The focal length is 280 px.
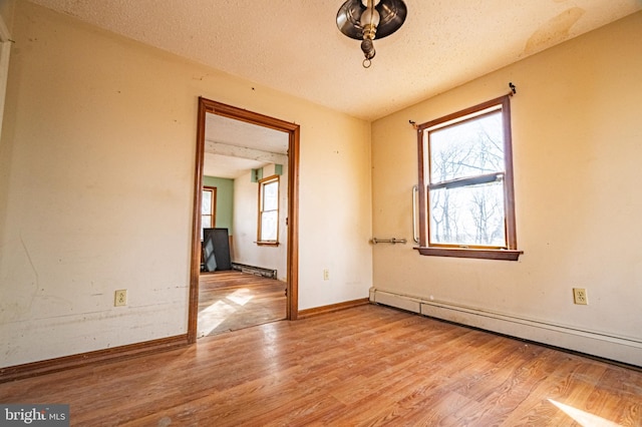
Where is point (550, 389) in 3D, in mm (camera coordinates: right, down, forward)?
(1260, 968, 1539)

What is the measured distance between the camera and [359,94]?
298 cm

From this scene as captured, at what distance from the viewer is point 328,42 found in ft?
7.10

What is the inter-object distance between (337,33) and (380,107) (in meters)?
1.36

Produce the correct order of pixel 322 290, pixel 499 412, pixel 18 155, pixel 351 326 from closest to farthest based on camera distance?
1. pixel 499 412
2. pixel 18 155
3. pixel 351 326
4. pixel 322 290

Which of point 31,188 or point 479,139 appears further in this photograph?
point 479,139

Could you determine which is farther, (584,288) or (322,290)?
(322,290)

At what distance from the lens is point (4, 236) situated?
1.66m

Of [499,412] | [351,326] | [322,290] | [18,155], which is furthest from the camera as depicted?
[322,290]

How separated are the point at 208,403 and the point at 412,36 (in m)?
2.68

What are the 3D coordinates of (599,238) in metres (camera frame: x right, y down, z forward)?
(1.94, 0.17, 1.95)

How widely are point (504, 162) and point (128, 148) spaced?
3.05 metres

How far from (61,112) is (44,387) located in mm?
1668

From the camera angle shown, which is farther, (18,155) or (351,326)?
(351,326)

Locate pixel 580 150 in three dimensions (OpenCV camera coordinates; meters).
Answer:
(1.90, -0.46, 2.05)

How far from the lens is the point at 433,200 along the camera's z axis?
300cm

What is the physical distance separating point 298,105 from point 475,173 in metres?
1.93

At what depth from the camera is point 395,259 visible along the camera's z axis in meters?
3.30

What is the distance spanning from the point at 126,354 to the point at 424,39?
313 cm

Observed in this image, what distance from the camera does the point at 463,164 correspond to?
277 cm

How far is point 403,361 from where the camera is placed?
1884mm

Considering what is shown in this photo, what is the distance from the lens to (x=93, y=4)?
181 centimetres

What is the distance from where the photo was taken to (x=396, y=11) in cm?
168
